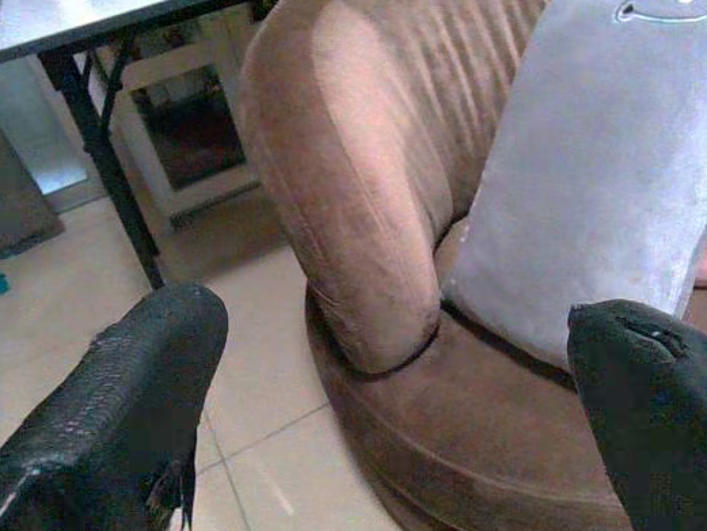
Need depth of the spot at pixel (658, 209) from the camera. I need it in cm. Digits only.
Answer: 44.9
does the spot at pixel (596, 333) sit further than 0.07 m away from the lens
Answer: Yes
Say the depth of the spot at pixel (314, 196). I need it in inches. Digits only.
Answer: 20.4
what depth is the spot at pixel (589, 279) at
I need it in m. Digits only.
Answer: 0.477
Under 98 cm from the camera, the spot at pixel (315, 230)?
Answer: Yes
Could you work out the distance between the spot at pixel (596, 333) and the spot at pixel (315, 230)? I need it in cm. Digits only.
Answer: 43.7
